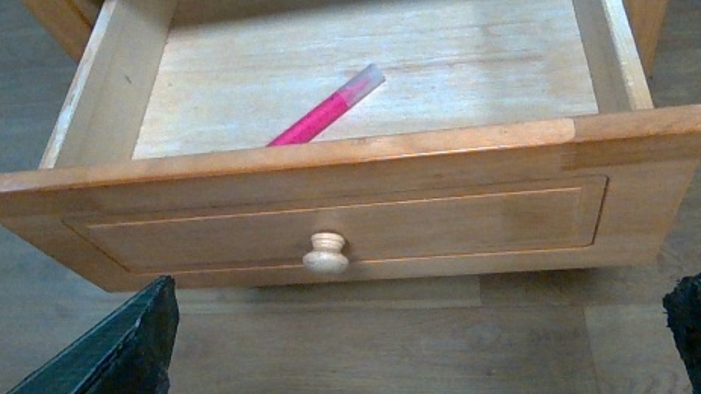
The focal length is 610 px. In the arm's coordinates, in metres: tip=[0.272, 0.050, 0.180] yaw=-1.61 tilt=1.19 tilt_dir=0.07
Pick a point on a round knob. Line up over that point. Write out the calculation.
Round knob: at (326, 261)
Where the gripper would land: below the image
Error right in the image ≈ -0.073 m
Error up in the image ≈ 0.107 m
Image right, in the arm's axes = (cos(yaw), sin(yaw)) = (cos(-1.61), sin(-1.61)) = (-0.039, -0.999)
Image up, in the arm's axes = (-sin(yaw), cos(yaw)) = (0.999, -0.039)
Move = error right · image right + error up · image up = -0.073 · (-0.039, -0.999) + 0.107 · (0.999, -0.039) = (0.110, 0.069) m
Goal = tip + move = (0.272, 0.050) + (0.110, 0.069) = (0.382, 0.119) m
Length of the move = √(0.110² + 0.069²) = 0.130 m
Already lined up (within 0.02 m)? 0.130 ≥ 0.02, so no
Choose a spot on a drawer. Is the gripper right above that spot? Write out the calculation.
Drawer: at (510, 147)
Where the gripper would land: below the image
Error right in the image ≈ 0.026 m
Error up in the image ≈ 0.117 m
Image right, in the arm's axes = (cos(yaw), sin(yaw)) = (cos(-1.61), sin(-1.61)) = (-0.039, -0.999)
Image up, in the arm's axes = (-sin(yaw), cos(yaw)) = (0.999, -0.039)
Move = error right · image right + error up · image up = 0.026 · (-0.039, -0.999) + 0.117 · (0.999, -0.039) = (0.116, -0.031) m
Goal = tip + move = (0.272, 0.050) + (0.116, -0.031) = (0.388, 0.019) m
Length of the move = √(0.116² + (-0.031)²) = 0.120 m
Lined up (within 0.02 m)? 0.120 ≥ 0.02, so no
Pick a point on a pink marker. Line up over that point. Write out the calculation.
Pink marker: at (370, 79)
Where the gripper would land: below the image
Error right in the image ≈ -0.057 m
Error up in the image ≈ 0.264 m
Image right, in the arm's axes = (cos(yaw), sin(yaw)) = (cos(-1.61), sin(-1.61)) = (-0.039, -0.999)
Image up, in the arm's axes = (-sin(yaw), cos(yaw)) = (0.999, -0.039)
Move = error right · image right + error up · image up = -0.057 · (-0.039, -0.999) + 0.264 · (0.999, -0.039) = (0.266, 0.047) m
Goal = tip + move = (0.272, 0.050) + (0.266, 0.047) = (0.538, 0.097) m
Length of the move = √(0.266² + 0.047²) = 0.270 m
Already lined up (within 0.02 m)? 0.270 ≥ 0.02, so no
